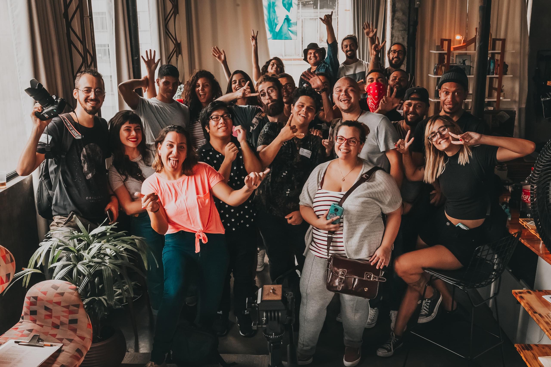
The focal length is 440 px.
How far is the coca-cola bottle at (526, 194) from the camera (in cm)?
300.2
